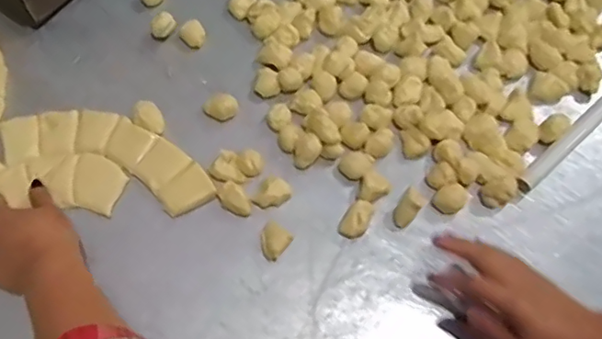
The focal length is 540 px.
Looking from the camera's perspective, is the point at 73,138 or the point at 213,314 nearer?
the point at 213,314

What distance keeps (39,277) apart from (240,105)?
288mm

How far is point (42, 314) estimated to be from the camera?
0.419 metres

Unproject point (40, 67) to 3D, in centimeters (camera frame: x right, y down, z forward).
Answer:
(-30.8, -12.0, 64.5)

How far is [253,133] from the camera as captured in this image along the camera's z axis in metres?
0.627

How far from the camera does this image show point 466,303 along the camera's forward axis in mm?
481

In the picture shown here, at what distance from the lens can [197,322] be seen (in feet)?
1.716

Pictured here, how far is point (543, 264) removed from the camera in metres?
0.559

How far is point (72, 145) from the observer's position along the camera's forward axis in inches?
23.20

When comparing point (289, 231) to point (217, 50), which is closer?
point (289, 231)

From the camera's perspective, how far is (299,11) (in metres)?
0.665

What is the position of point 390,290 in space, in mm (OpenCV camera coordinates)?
(89, 123, 543)

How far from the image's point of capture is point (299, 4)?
0.673 m

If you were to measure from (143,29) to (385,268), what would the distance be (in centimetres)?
40.1

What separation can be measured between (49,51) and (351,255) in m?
0.432

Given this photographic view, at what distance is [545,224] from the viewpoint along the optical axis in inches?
22.72

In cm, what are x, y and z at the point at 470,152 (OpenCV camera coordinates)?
(18.1, -1.7, 59.4)

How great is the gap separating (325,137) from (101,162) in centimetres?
24.3

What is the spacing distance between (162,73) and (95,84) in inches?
3.18

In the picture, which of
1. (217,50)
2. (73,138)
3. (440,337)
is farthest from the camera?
(217,50)

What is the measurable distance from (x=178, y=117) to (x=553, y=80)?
42.9 centimetres

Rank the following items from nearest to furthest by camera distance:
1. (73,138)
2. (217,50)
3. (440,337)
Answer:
(440,337), (73,138), (217,50)
